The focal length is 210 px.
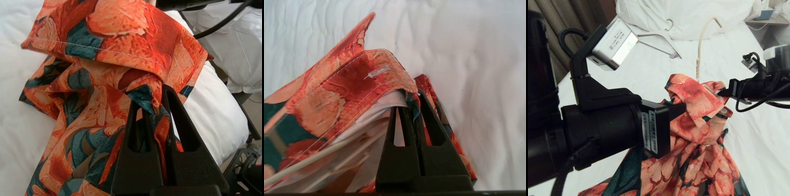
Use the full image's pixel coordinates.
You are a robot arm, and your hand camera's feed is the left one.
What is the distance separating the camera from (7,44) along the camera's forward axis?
391 mm

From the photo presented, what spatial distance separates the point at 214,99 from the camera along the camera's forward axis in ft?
1.81

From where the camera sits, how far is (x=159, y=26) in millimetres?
126

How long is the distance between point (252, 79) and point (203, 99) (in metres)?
0.71

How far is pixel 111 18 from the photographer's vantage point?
0.389ft

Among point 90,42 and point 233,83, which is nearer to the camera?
point 90,42

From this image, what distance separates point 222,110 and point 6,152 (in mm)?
504

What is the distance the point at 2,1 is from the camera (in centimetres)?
41.4

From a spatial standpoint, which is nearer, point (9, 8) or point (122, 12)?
point (122, 12)

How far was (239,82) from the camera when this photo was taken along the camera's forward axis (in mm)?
1124

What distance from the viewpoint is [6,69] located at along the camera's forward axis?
36.6 cm

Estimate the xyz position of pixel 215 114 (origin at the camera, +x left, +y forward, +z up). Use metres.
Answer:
(-0.223, 0.532, -0.044)

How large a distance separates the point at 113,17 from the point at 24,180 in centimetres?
29.5

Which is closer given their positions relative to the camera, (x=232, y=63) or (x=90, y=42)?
(x=90, y=42)

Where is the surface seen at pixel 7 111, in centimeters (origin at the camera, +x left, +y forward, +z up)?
(20.0, 33.4, -2.2)

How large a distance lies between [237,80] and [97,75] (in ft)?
3.82

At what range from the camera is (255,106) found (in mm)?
1700

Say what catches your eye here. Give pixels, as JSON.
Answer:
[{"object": "collar", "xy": [153, 105]}]
